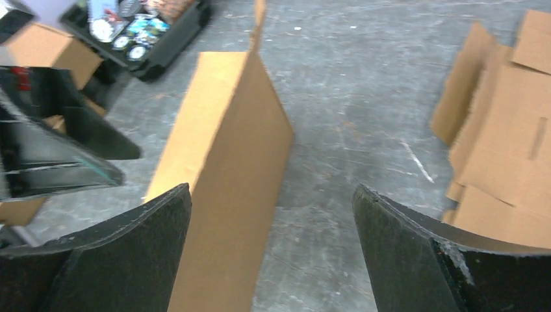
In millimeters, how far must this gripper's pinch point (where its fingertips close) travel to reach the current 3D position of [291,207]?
248

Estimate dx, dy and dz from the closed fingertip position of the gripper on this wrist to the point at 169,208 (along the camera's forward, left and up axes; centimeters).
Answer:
(-3.3, 4.2, -0.5)

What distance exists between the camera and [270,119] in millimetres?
329

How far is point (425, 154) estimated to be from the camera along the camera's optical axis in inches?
14.42

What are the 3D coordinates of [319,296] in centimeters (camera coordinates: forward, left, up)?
(34.1, -5.5, -17.0)

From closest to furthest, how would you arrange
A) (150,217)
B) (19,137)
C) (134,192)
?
1. (150,217)
2. (19,137)
3. (134,192)

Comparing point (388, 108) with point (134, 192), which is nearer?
point (388, 108)

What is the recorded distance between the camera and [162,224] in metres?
0.11

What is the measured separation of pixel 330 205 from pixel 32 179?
0.31 meters

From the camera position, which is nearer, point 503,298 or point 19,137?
point 503,298

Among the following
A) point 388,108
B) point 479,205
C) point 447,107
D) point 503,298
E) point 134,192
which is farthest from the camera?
point 134,192

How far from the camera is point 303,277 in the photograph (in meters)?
0.35

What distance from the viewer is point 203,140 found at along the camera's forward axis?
0.25 metres

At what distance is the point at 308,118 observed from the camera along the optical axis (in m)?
0.43

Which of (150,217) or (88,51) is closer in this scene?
(150,217)

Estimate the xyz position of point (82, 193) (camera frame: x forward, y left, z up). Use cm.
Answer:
(50.6, 34.8, -6.6)

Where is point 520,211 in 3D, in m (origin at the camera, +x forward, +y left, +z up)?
(0.312, -0.275, -0.061)

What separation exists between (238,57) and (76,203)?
438 mm

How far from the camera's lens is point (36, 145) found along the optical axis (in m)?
0.22

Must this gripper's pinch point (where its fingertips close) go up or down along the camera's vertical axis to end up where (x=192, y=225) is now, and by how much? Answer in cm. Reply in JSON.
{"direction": "down", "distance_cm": 3.6}

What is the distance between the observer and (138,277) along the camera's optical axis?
0.09 meters

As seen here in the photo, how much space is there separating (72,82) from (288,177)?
0.28 m

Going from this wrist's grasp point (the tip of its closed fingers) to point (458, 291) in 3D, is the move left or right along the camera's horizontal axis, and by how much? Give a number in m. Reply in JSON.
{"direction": "right", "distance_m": 0.044}

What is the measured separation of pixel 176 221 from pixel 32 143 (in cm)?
18.1

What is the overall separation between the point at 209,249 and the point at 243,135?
10.9 cm

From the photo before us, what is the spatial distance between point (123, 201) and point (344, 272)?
0.37m

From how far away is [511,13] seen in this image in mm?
404
